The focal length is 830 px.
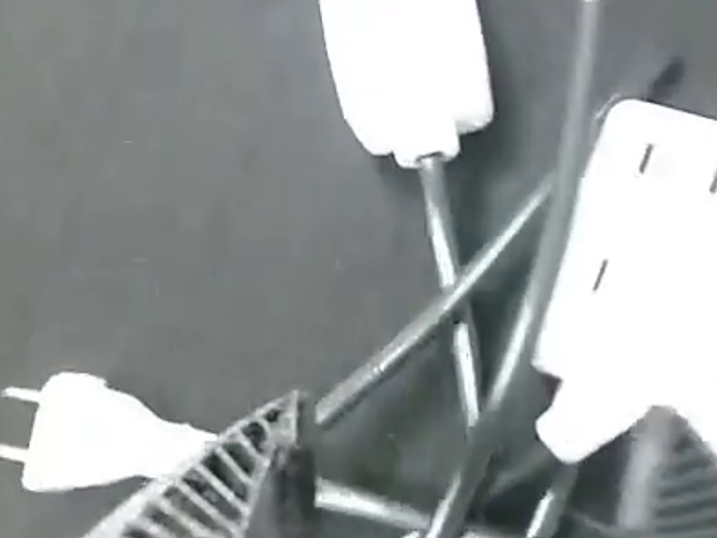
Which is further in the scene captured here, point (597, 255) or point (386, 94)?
point (386, 94)

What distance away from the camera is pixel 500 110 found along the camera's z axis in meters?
0.172

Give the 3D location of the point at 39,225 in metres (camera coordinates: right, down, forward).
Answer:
(-0.075, -0.010, 0.197)

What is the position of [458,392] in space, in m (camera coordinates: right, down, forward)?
(0.019, 0.024, 0.160)

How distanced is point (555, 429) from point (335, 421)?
0.139 ft

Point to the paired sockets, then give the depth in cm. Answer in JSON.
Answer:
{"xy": [710, 286], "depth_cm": 13.7}

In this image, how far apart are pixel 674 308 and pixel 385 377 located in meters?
0.052

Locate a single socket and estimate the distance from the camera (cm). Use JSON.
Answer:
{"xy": [399, 15], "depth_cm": 17.0}

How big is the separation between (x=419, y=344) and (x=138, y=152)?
85 mm

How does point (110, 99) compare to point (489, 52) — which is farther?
point (110, 99)

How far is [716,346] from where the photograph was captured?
0.134m

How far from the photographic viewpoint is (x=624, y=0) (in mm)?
170

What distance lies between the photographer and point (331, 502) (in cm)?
15.9

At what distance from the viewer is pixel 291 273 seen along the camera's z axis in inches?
6.95

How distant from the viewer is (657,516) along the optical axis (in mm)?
100

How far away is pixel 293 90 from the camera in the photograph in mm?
187

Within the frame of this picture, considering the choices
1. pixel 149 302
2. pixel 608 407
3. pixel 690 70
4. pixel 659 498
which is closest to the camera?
pixel 659 498

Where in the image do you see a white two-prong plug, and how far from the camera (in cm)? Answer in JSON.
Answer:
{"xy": [88, 432], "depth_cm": 17.9}

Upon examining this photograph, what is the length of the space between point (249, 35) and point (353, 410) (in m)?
0.090

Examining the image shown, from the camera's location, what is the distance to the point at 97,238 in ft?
0.630
